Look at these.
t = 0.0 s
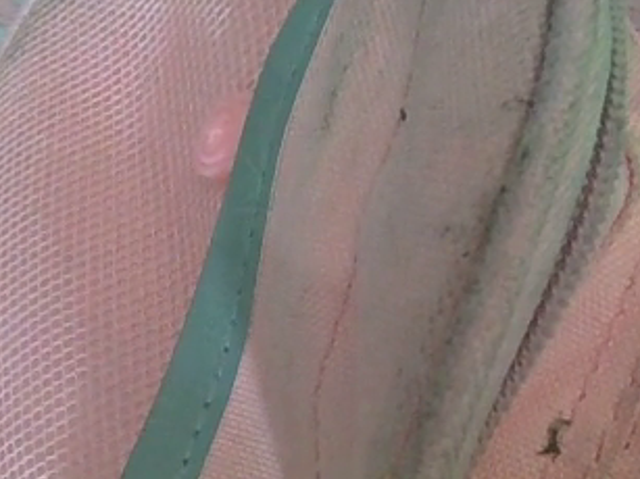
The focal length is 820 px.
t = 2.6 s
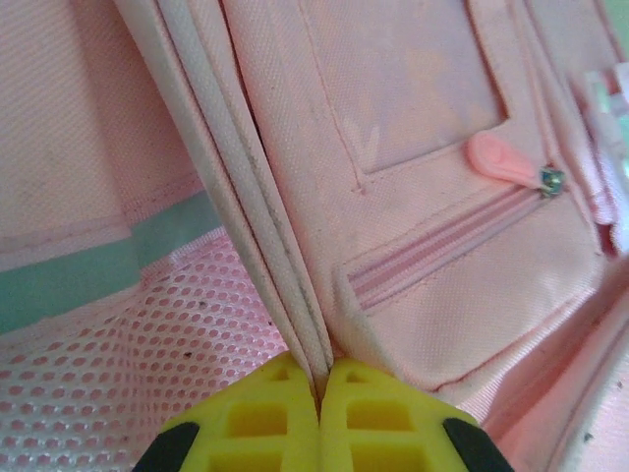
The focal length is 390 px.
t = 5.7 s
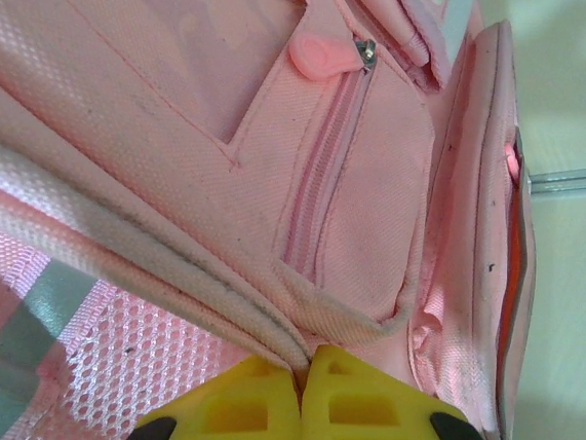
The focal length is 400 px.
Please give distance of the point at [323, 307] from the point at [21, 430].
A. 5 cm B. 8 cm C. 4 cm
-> B
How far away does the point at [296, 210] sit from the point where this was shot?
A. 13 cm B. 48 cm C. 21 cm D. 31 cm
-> A
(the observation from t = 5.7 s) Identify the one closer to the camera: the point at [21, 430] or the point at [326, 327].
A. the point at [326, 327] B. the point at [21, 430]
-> B
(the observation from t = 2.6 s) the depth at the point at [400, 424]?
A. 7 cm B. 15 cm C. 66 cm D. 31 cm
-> A
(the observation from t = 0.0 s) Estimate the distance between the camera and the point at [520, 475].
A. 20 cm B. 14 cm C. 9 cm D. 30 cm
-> C
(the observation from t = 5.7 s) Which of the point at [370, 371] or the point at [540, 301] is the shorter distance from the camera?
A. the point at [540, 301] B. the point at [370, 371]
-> B
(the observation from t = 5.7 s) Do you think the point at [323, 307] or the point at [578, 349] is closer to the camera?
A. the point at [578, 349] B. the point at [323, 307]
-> B
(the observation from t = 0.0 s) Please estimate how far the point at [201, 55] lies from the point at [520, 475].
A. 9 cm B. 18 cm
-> A
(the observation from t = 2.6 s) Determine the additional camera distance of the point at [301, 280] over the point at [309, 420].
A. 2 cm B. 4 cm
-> A
